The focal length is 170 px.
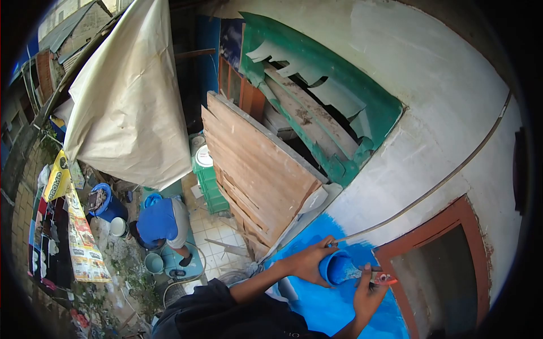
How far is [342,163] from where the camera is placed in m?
0.53

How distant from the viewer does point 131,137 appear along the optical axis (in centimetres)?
110.6

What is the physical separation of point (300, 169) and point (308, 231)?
1.356 feet

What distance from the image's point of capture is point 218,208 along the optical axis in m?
2.50

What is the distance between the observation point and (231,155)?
998mm

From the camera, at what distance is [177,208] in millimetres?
1556

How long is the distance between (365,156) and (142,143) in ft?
5.02

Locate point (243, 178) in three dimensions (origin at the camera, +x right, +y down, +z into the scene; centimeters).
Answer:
(-10.9, 4.0, 104.6)

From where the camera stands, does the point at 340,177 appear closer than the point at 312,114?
Yes

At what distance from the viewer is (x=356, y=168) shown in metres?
0.48

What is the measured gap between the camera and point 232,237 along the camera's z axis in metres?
2.40

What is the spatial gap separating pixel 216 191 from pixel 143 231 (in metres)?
1.06

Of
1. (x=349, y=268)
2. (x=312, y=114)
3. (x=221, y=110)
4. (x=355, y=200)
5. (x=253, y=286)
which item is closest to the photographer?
(x=349, y=268)

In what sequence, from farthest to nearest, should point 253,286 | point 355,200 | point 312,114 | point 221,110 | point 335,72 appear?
point 221,110 > point 312,114 > point 355,200 > point 335,72 > point 253,286

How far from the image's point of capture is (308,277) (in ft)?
1.07

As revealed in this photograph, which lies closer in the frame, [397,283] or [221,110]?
[397,283]

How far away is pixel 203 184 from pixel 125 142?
1.05 meters

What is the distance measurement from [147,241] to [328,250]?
2022 mm

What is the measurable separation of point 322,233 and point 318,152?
38.4 centimetres

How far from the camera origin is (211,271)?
6.776ft

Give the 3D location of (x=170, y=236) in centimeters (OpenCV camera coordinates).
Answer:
(-91.0, 64.9, 148.2)

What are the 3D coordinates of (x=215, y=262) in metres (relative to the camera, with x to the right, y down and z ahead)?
(-0.647, 1.281, 2.154)
